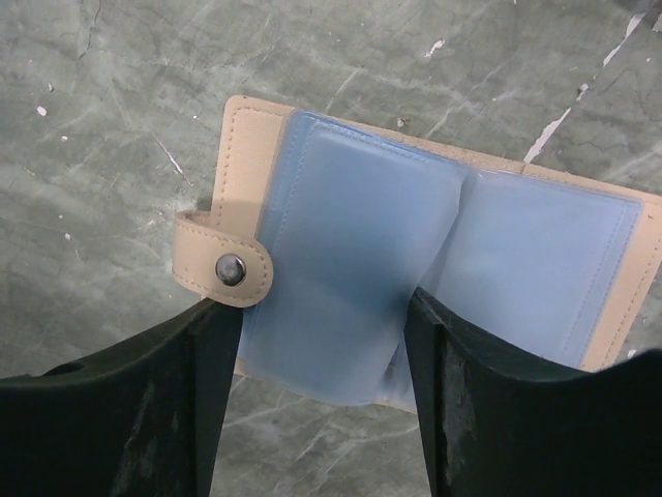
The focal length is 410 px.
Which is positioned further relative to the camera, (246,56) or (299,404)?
(299,404)

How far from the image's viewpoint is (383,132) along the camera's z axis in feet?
0.452

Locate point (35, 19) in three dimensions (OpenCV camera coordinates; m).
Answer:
(-0.098, -0.073, 0.131)

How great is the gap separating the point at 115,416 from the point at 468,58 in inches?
5.35

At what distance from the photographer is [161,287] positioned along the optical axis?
156mm

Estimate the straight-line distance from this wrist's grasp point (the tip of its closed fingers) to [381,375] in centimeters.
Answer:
3.6

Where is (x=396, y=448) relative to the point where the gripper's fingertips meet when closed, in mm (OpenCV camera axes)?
(28, 71, 25)

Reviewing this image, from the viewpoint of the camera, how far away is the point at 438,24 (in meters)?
0.129

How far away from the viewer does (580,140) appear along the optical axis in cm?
13.8

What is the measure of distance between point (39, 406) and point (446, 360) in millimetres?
76

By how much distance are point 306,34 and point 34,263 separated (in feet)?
0.433

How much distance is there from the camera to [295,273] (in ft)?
0.440

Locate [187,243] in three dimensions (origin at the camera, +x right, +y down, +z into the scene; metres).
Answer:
(-0.046, -0.001, 0.124)

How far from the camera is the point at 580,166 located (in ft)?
0.461

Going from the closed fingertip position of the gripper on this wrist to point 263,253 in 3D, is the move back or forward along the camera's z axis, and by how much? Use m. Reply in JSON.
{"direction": "back", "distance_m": 0.029}

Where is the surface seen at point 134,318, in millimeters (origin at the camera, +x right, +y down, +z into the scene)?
(-81, 29, 160)

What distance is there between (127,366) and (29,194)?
0.364ft

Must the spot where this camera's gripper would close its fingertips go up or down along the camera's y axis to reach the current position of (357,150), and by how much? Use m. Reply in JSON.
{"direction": "up", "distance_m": 0.046}

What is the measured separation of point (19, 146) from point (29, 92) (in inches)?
0.76

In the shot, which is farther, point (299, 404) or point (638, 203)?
point (299, 404)

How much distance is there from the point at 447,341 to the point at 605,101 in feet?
0.340

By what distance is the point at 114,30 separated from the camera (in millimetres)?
131

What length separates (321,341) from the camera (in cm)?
14.0

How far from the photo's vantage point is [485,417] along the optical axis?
7.0 centimetres
